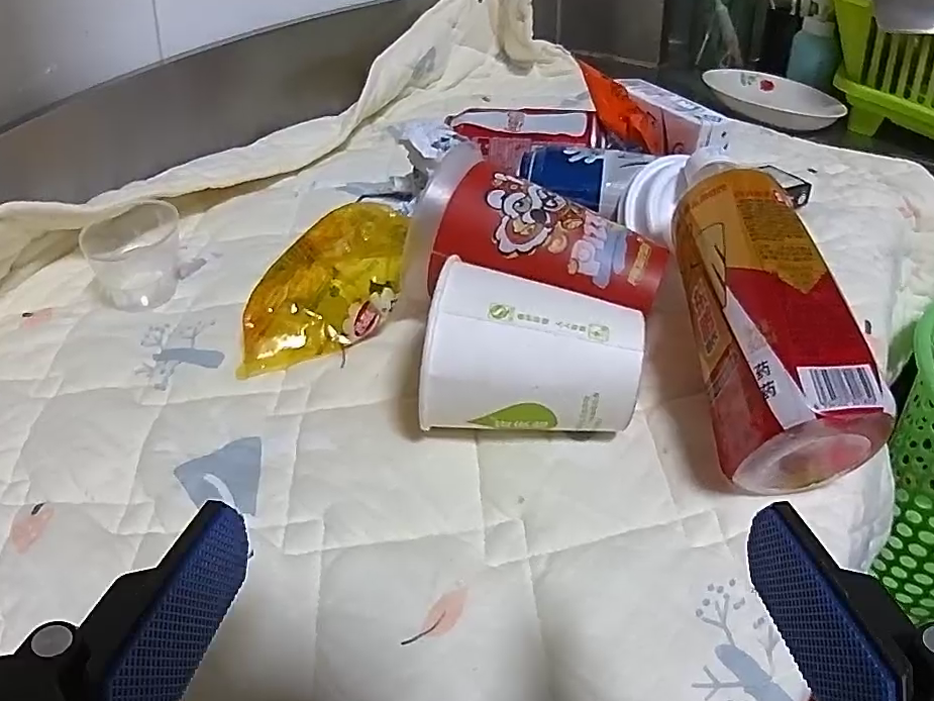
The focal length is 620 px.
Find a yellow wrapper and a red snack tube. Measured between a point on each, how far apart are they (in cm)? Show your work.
Yellow wrapper: pixel (325, 285), depth ≈ 29.8 cm
Red snack tube: pixel (544, 241), depth ≈ 27.9 cm
Offset in the image plane ≈ 10.7 cm
Depth offset = 29.8 - 27.9 = 1.9 cm
Distance = √(offset in the image plane² + depth offset²) = √(10.7² + 1.9²) = 10.9 cm
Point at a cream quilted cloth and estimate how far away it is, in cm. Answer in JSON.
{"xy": [312, 589], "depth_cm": 20.4}
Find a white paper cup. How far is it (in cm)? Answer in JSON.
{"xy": [528, 351], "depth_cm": 23.5}
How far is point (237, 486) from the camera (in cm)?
23.9
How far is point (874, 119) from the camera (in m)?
0.643
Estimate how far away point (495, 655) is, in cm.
18.8
